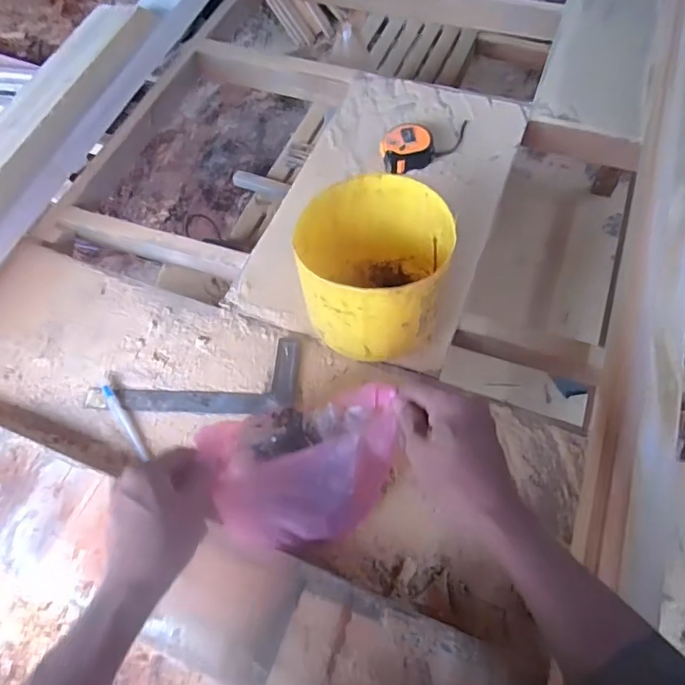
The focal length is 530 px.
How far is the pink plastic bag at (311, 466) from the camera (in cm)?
49.1
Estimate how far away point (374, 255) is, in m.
0.539
